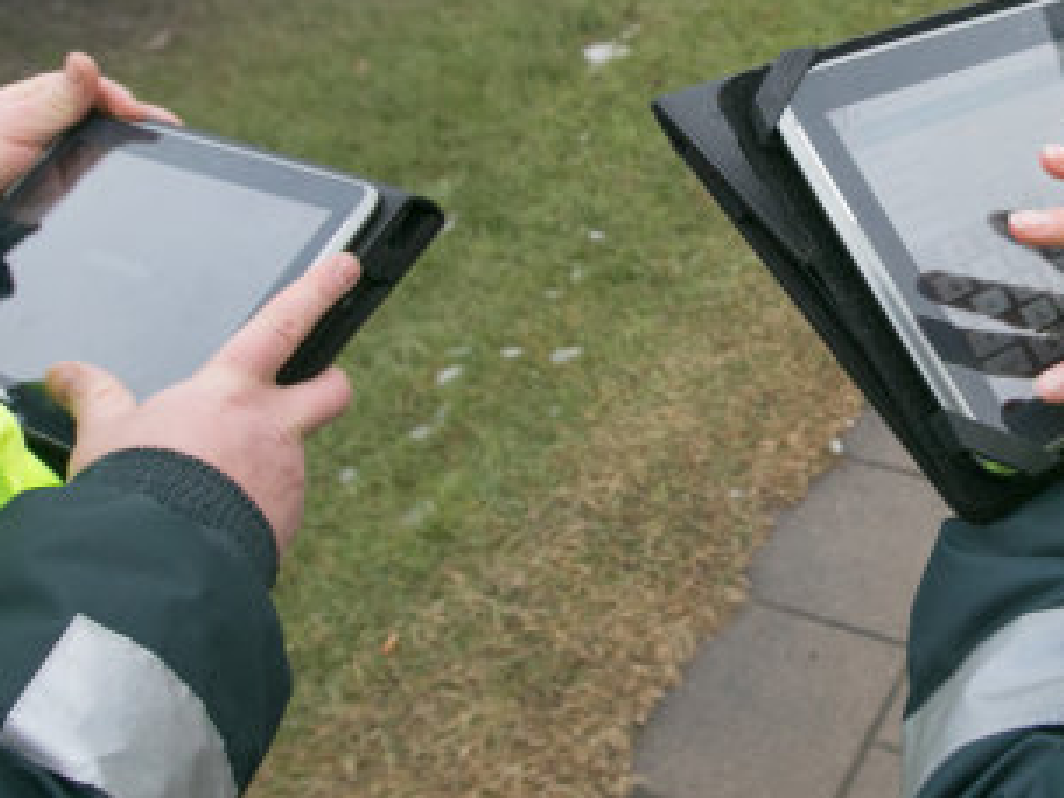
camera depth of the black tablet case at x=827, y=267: 58 cm
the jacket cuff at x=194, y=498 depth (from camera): 59 cm
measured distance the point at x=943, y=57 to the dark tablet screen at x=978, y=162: 5 cm
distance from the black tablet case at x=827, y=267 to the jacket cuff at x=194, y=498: 26 cm
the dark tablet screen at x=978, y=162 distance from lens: 62 cm
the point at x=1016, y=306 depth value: 59 cm
